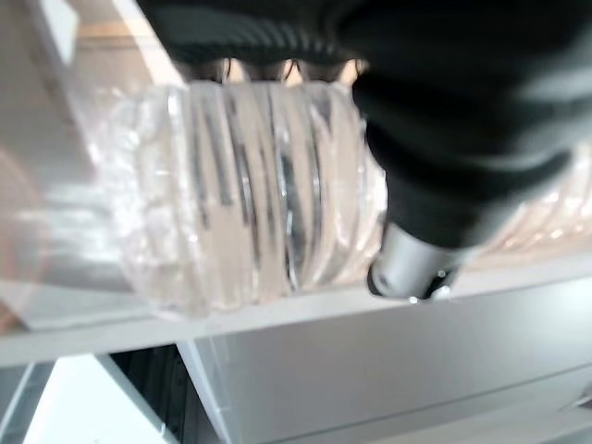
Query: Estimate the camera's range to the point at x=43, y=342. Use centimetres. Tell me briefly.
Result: Maybe 11.1 centimetres.
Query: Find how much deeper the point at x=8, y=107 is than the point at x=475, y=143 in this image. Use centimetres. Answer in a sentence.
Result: The point at x=8, y=107 is 6.1 centimetres farther back.
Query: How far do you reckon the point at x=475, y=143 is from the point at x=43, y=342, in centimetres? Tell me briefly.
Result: Estimated: 15.4 centimetres.
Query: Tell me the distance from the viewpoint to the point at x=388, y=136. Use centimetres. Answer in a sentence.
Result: The camera is 6.1 centimetres from the point at x=388, y=136.
